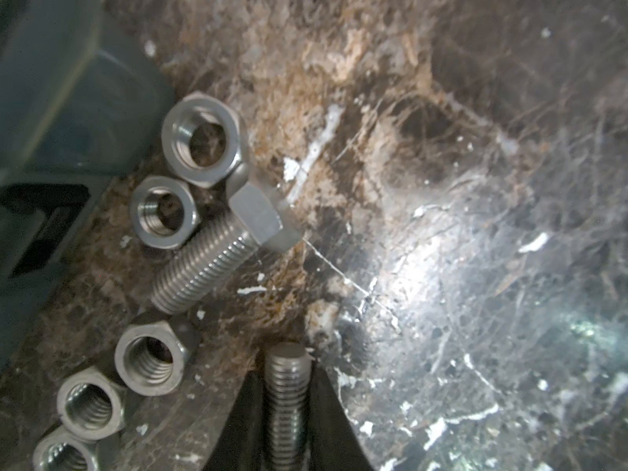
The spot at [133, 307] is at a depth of 9cm.
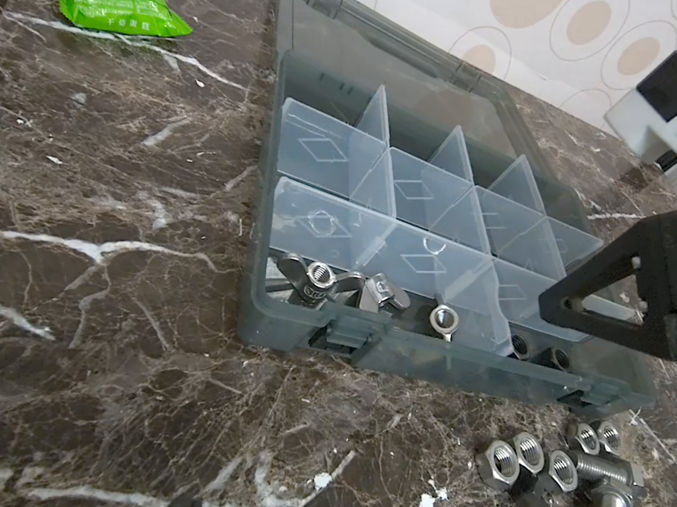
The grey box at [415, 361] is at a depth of 26cm.
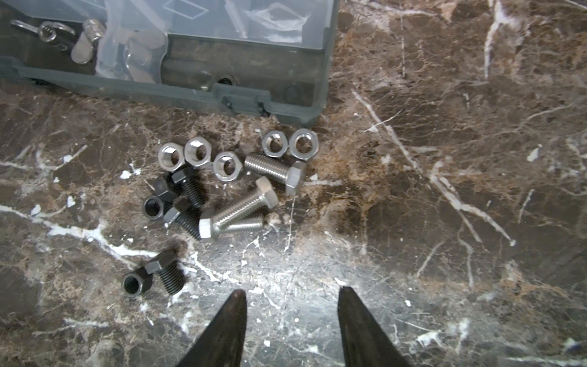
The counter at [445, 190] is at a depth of 17cm.
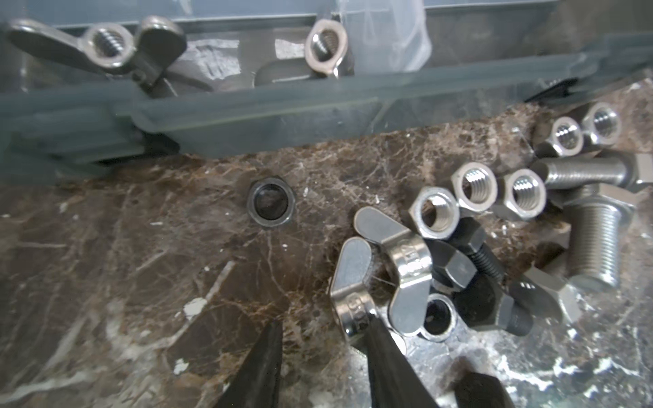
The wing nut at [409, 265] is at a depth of 10cm.
